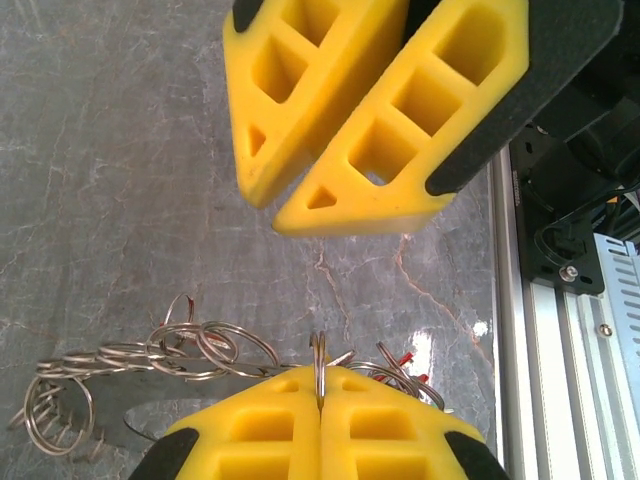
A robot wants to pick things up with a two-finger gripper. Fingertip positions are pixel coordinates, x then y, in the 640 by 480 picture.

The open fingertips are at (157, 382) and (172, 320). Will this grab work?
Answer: No

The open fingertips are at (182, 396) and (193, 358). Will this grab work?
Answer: Yes

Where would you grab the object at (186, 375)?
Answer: [[184, 399], [193, 356]]

